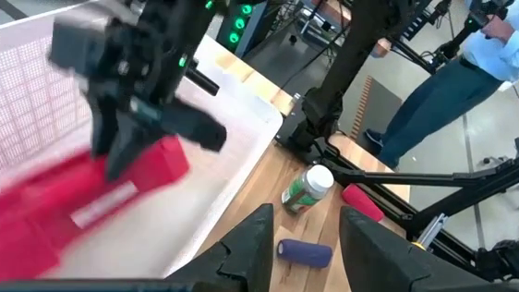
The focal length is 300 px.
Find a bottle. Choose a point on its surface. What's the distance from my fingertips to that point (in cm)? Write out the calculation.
Where the fingertips would meet: pixel (311, 221), depth ~ 11.0 cm
Bottle: pixel (309, 188), depth ~ 57.1 cm
Ahead = object depth - fingertip depth = 57.1 - 11.0 = 46.1 cm
Right of the fingertips ~ 3.9 cm
Down from the fingertips ~ 1.8 cm
Distance = sqrt(ahead**2 + right**2 + down**2) = sqrt(46.1**2 + 3.9**2 + 1.8**2) = 46.3 cm
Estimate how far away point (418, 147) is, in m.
2.795
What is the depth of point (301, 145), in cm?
73.2
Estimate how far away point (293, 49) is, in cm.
253.7
